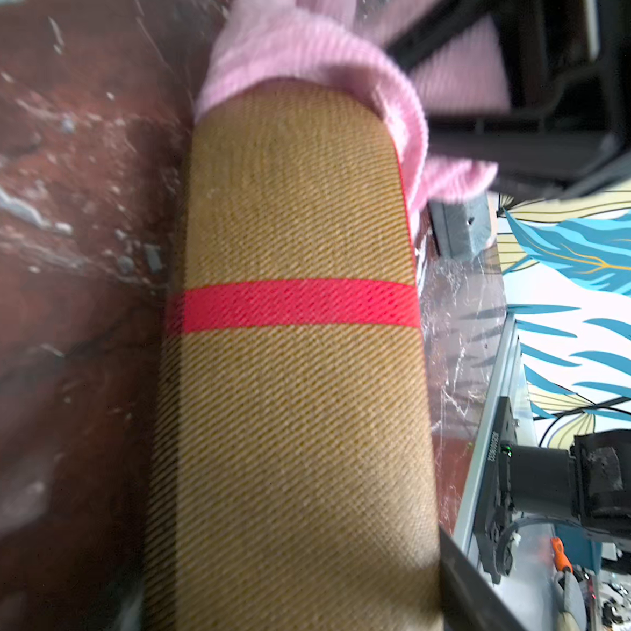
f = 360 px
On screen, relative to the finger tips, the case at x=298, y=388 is higher.
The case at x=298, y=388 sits 4.3cm from the gripper's fingertips.
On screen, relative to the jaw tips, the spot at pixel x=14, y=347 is higher.
